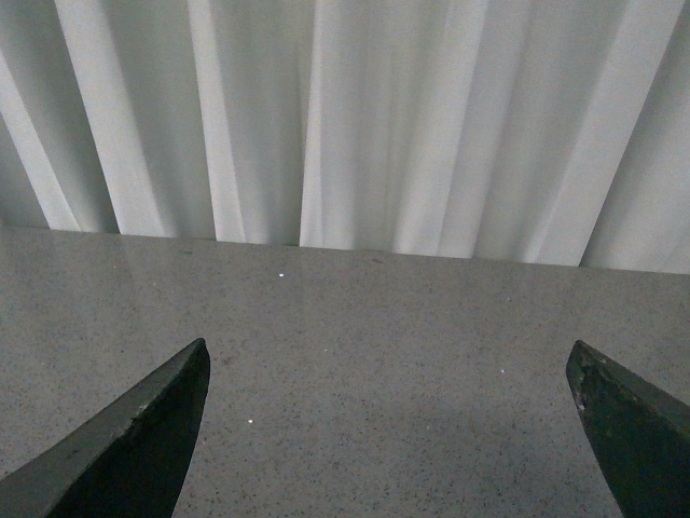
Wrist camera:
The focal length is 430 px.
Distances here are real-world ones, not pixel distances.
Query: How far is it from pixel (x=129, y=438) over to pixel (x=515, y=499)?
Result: Roughly 365 millimeters
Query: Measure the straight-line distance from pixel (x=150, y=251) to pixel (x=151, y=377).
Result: Roughly 625 millimeters
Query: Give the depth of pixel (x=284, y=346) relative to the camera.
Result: Roughly 485 millimeters
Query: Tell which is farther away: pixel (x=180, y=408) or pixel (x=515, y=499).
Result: Pixel (x=515, y=499)
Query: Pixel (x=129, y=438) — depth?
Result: Roughly 68 millimeters
